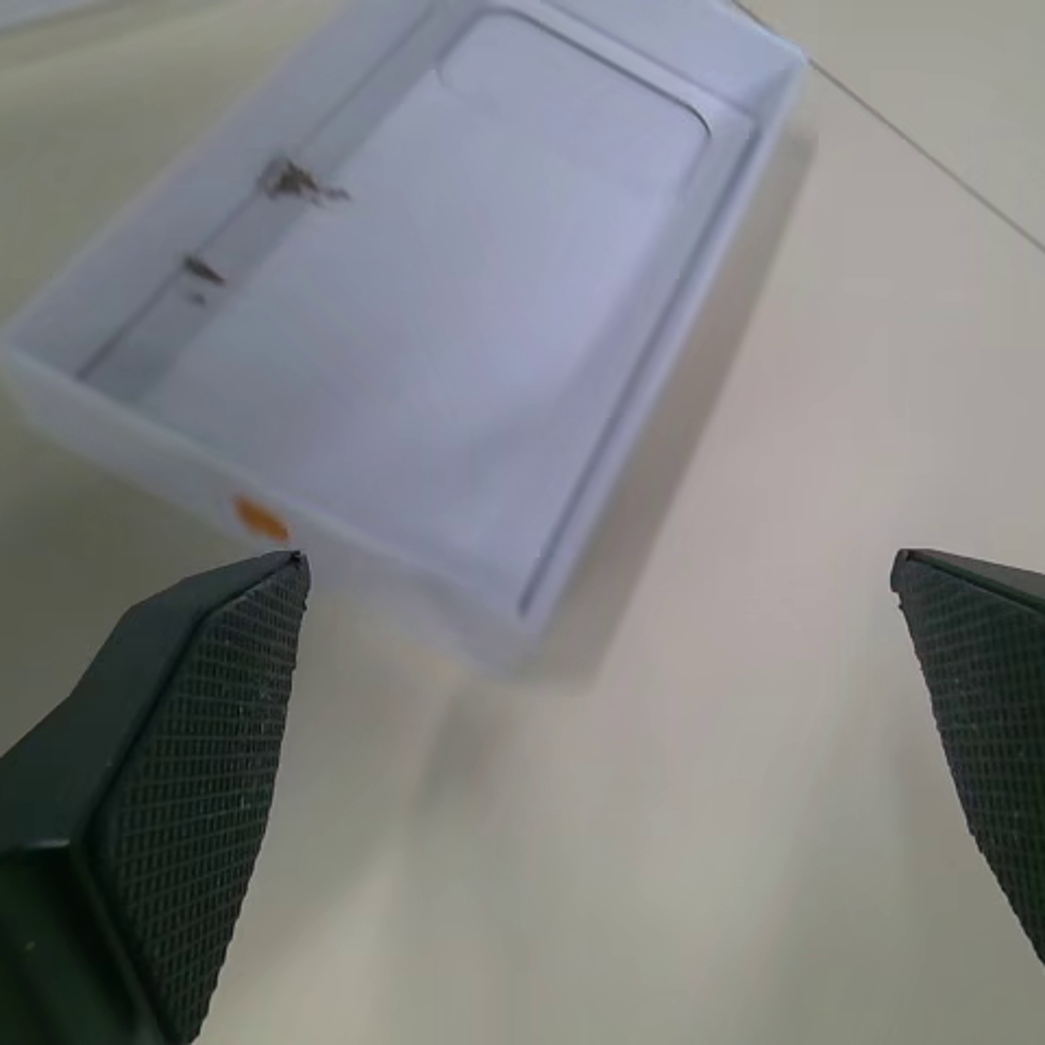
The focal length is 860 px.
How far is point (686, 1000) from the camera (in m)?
0.138
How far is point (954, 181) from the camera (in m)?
0.263
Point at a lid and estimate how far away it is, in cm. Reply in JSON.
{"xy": [429, 305], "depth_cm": 18.7}
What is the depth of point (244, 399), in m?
0.165
